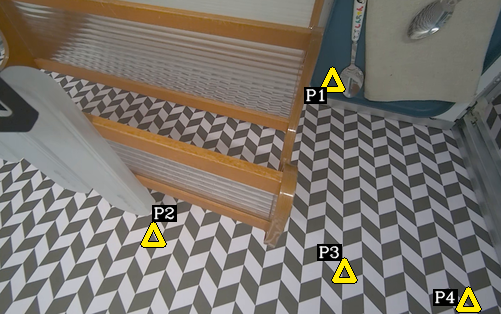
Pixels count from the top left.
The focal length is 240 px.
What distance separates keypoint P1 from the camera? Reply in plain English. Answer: It's 17.3 inches away.
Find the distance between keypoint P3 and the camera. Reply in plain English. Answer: Maybe 13.9 inches.
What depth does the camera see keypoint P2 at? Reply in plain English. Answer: The depth is 14.1 inches.
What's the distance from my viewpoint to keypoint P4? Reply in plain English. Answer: Roughly 13.7 inches.
